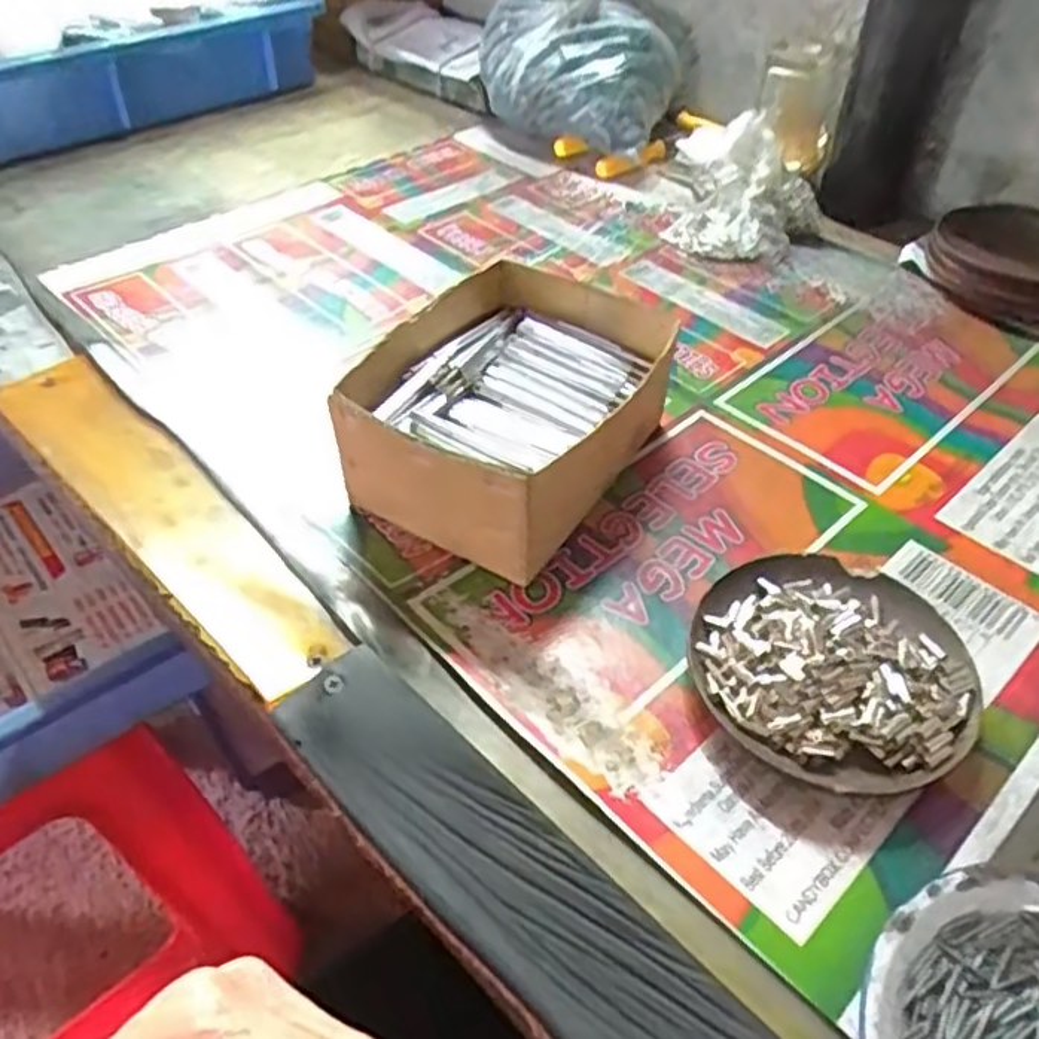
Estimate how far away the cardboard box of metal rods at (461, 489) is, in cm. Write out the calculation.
Edges: (560, 275), (434, 545)
Actual size ≈ 15.2 cm
Size in the image = sqrt((560 - 434)^2 + (545 - 275)^2) = 298 px
Focal length ≈ 860 px
Distance = focal length * actual size / size in the image = 860 * 15.2 / 298 = 43.9 cm
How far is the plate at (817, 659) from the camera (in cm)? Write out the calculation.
Edges: (690, 674), (977, 674)
Actual size ≈ 12.1 cm
Size in the image = 977 - 690 = 287 px
Distance = focal length * actual size / size in the image = 860 * 12.1 / 287 = 36.3 cm
